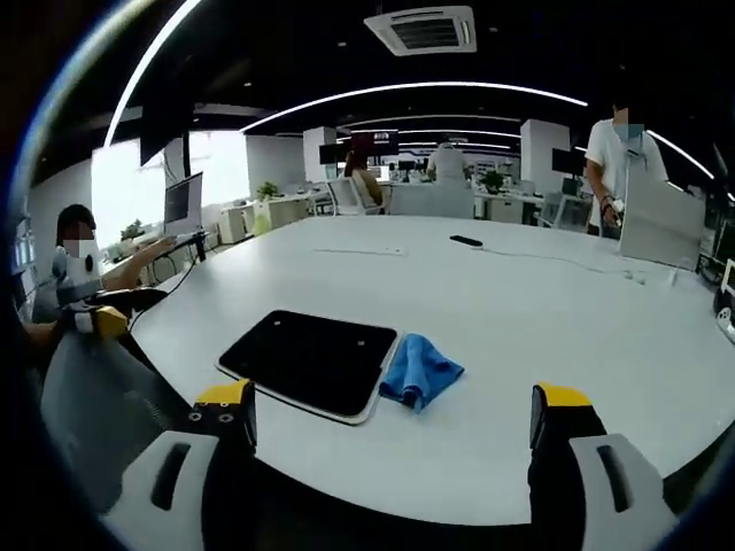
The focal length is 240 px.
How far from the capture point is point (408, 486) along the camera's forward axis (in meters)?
0.143

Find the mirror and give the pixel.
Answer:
[312,361]

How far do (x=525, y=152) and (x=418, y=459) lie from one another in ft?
21.982

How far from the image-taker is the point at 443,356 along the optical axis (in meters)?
0.291

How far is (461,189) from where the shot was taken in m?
1.150

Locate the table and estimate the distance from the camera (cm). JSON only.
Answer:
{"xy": [551, 309], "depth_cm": 35.9}

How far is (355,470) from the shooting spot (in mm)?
160

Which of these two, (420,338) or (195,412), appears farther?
(420,338)

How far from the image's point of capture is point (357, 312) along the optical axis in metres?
0.399

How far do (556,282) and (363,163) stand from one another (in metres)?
2.299

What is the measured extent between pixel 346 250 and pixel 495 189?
120.11 inches

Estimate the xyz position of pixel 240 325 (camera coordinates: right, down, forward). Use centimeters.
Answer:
(-24.6, 8.2, 37.0)

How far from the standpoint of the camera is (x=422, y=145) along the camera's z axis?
225.29 inches

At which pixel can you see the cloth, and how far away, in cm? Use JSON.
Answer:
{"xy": [417, 372], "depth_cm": 23.2}

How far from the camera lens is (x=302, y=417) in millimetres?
213

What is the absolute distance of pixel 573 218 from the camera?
183.2cm

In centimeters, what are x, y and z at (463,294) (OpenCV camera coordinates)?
(15.6, 2.9, 43.8)

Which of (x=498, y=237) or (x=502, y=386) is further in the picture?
(x=498, y=237)

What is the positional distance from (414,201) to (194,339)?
3.805 ft

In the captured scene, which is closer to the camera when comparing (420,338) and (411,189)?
(420,338)
